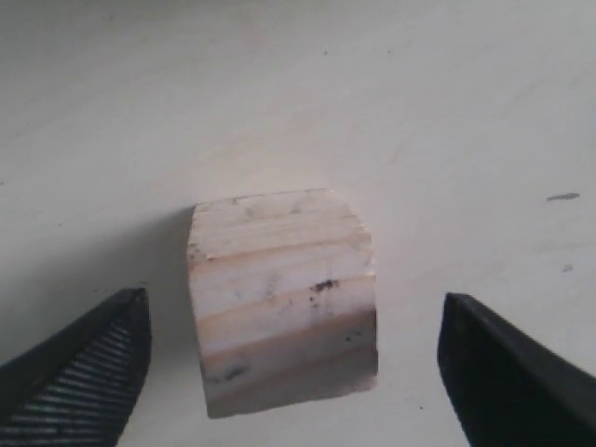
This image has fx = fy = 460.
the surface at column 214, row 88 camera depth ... 149 millimeters
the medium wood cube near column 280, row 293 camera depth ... 119 millimeters
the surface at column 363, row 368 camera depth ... 130 millimeters
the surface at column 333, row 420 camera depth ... 196 millimeters
